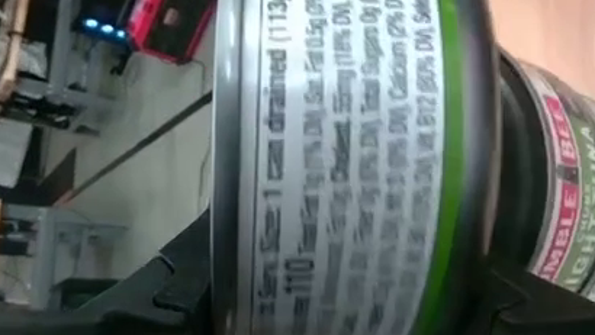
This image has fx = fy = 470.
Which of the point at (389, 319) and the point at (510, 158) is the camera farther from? The point at (510, 158), I'd say.
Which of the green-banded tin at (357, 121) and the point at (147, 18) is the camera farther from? The point at (147, 18), I'd say.
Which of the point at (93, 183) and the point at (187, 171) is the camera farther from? The point at (93, 183), I'd say.
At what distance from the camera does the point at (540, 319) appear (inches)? That's 2.2 inches.
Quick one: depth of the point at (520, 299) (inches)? Its depth is about 2.5 inches.
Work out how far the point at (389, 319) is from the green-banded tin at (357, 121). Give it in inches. I get 1.1 inches.
